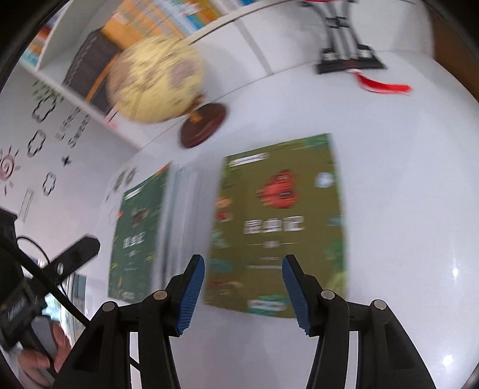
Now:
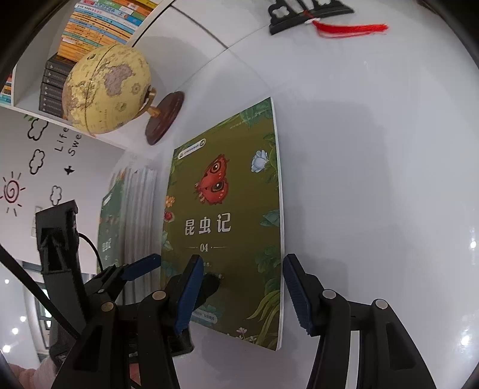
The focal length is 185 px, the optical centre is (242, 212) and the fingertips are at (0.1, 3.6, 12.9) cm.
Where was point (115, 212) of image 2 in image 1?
[151, 205]
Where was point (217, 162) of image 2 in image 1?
[283, 174]
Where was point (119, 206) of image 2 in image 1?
[158, 200]
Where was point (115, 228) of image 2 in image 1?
[150, 221]
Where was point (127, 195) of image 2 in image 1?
[171, 190]
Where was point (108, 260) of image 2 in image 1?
[138, 255]
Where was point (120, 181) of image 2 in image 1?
[158, 176]
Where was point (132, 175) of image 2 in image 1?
[176, 172]
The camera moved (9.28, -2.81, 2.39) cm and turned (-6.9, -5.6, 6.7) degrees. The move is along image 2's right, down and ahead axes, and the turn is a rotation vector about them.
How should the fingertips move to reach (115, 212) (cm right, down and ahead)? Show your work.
Match in image 1: (151, 205)
Lens distortion: too large to triangulate
Depth by eye ~ 24.5 cm
Right of the camera ~ -20.3 cm
Down from the camera ~ 0.0 cm
From the fingertips = (right, down, depth) - fingertips = (-20.3, 0.0, 24.5) - (0.1, 3.6, 12.9) = (-20.4, -3.6, 11.6) cm
Between the fingers? no
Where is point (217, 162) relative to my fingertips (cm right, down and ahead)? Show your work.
Match in image 1: (283, 174)
Lens distortion: small
With the camera's turn undone = (283, 174) rotated by (6.9, 5.6, -6.7) degrees = (298, 143)
Disparity in x = 298 - 217 = 81 px
Pixels from centre = 298 - 242 = 56 px
Depth = (focal length * move right - pixels from centre * move ahead) / disparity = (185 * 9.28 - 56 * 2.39) / 81 = (1716.8 - 133.84) / 81 = 1582.96 / 81 = 19.5 cm
Right of the camera ~ -2.7 cm
Down from the camera ~ -5.5 cm
From the fingertips = (right, down, depth) - fingertips = (-2.7, -5.5, 19.5) - (0.1, 3.6, 12.9) = (-2.8, -9.1, 6.6) cm
Between the fingers? no
